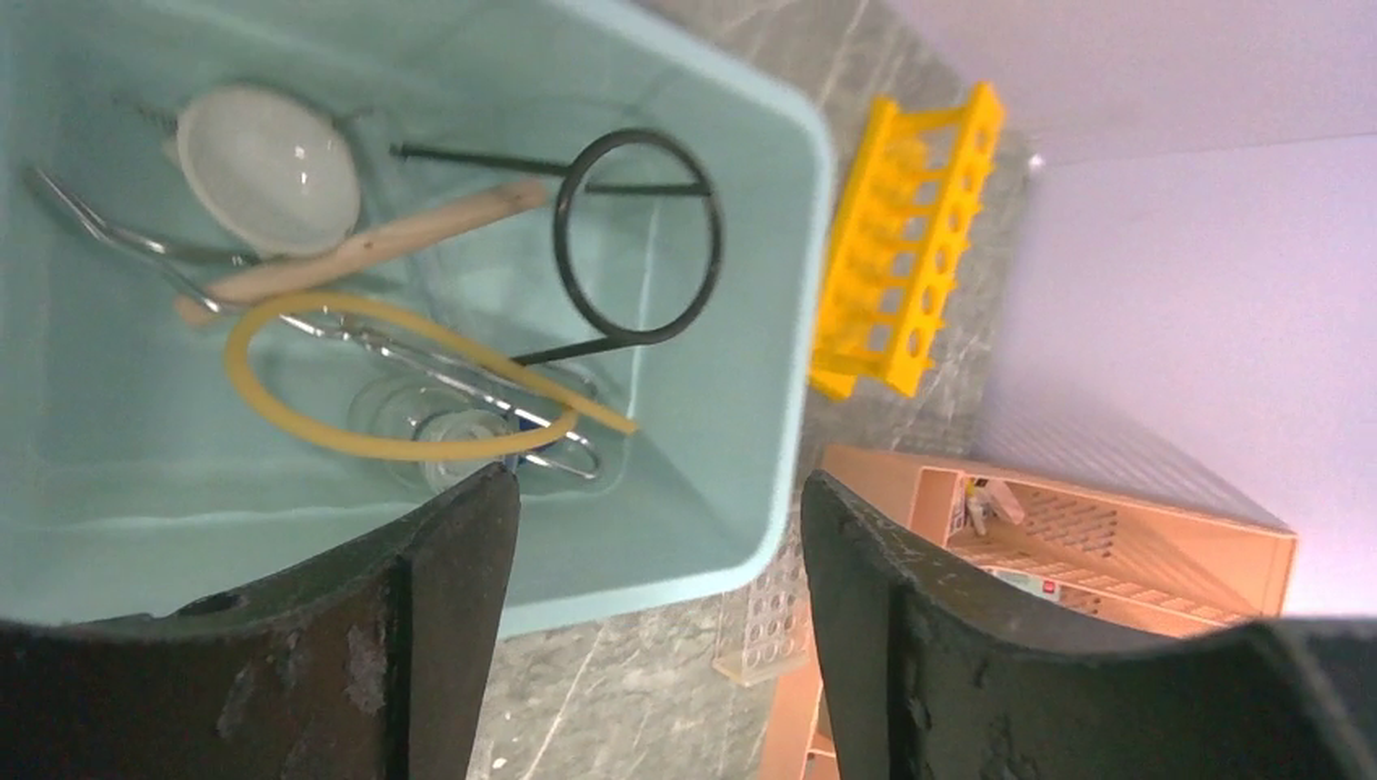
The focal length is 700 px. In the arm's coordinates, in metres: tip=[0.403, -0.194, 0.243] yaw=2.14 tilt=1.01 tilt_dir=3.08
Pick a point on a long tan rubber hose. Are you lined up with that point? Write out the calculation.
Long tan rubber hose: at (351, 442)
Going straight down, the gripper lands at: (330, 380)
Error right in the image ≈ -0.018 m (measured parallel to the ground, though from here the point appears right of the landing spot)
Error up in the image ≈ -0.012 m
Image right, in the arm's axes = (cos(yaw), sin(yaw)) = (cos(2.14), sin(2.14)) = (-0.539, 0.842)
Image up, in the arm's axes = (-sin(yaw), cos(yaw)) = (-0.842, -0.539)
Move = error right × image right + error up × image up = -0.018 × (-0.539, 0.842) + (-0.012) × (-0.842, -0.539) = (0.020, -0.009) m
Target = tip + move = (0.403, -0.194) + (0.020, -0.009) = (0.423, -0.203) m
Length of the move = √(0.020² + (-0.009)²) = 0.022 m
Lined up (within 0.02 m)? 0.022 ≥ 0.02, so no
